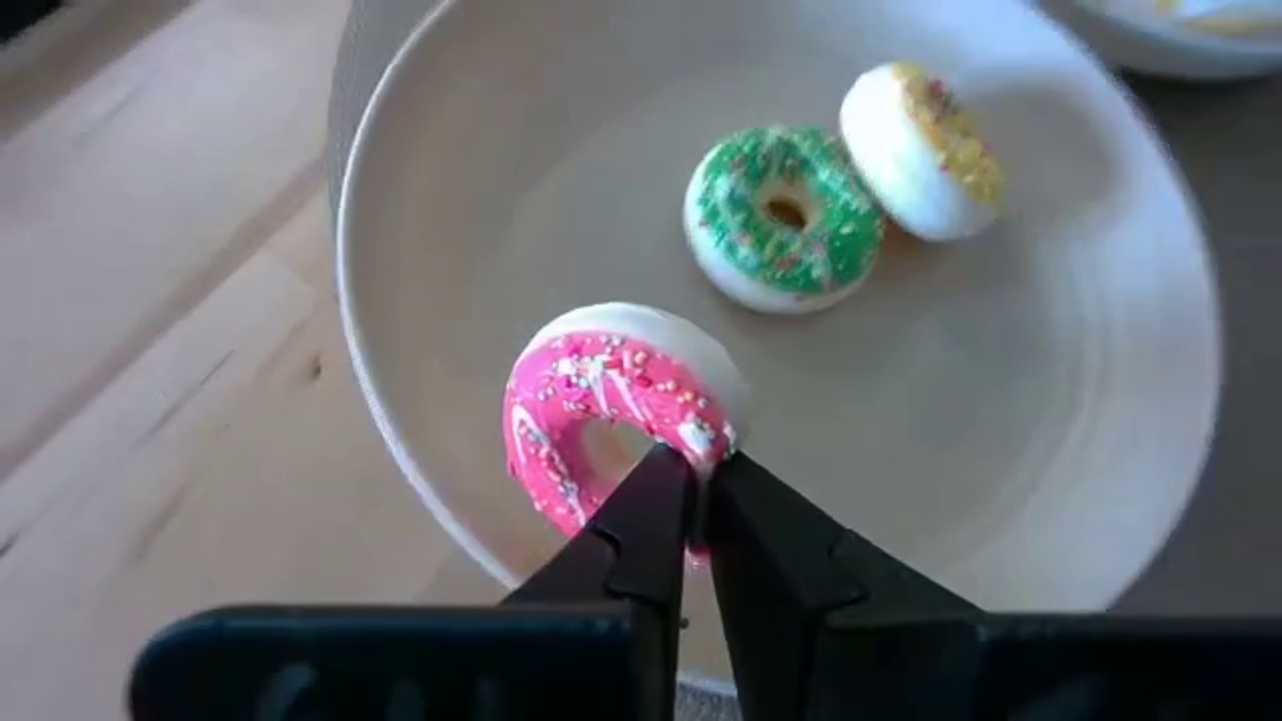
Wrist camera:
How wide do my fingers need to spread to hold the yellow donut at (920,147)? 47 mm
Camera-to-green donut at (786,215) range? 159 mm
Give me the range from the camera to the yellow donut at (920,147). 149 mm
